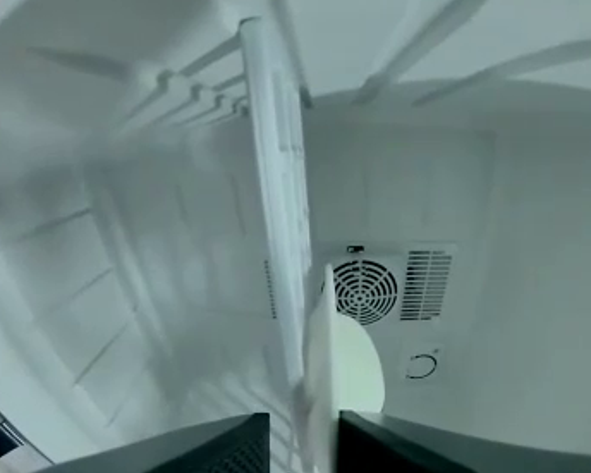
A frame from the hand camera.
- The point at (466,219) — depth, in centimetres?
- Around 22.8 cm.
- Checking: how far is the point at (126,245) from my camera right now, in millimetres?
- It's 263 mm away.
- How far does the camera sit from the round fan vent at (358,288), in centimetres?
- Maybe 25.4 cm.
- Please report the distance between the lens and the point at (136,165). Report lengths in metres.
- Looks like 0.244 m.
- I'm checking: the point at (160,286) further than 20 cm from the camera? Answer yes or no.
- Yes
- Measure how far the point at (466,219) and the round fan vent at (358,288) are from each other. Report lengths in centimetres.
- About 12.8 cm, straight-line.
